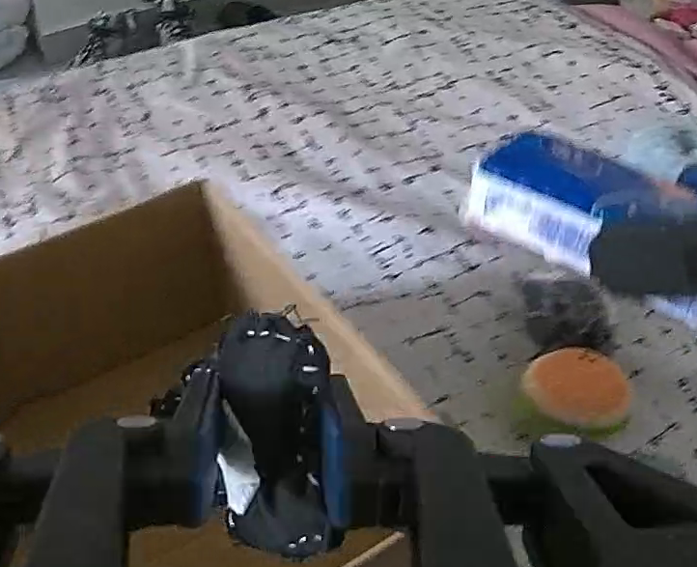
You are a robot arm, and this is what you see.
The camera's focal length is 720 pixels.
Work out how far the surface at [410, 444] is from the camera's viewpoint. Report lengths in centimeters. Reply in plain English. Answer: The distance from the camera to the surface at [410, 444] is 10.3 cm.
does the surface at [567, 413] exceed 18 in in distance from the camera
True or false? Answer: False
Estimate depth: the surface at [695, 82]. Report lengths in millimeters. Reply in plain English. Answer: Along the camera's viewing axis, the surface at [695, 82] is 689 mm out.
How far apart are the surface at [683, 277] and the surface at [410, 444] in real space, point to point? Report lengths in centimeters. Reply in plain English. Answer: In the real scene, the surface at [683, 277] and the surface at [410, 444] are separated by 8.3 cm, point to point.
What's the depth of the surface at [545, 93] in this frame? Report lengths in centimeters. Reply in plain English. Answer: From the viewpoint of this photo, the surface at [545, 93] is 62.8 cm away.
